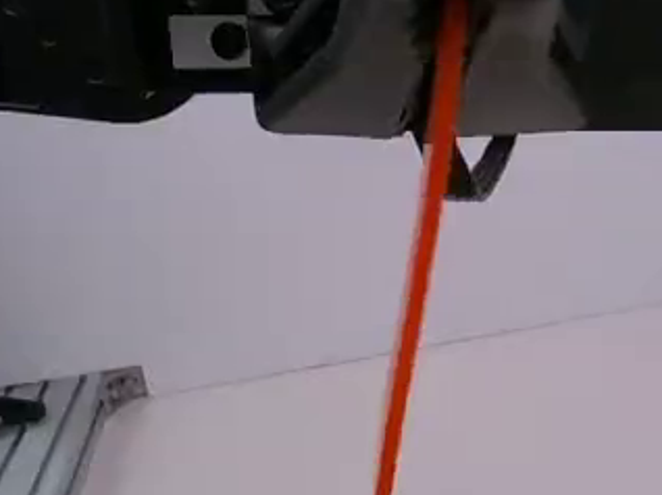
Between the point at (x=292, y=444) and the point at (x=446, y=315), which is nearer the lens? The point at (x=292, y=444).
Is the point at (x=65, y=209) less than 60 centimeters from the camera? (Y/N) N.
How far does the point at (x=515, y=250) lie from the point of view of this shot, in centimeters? Approximately 85.9 centimeters.
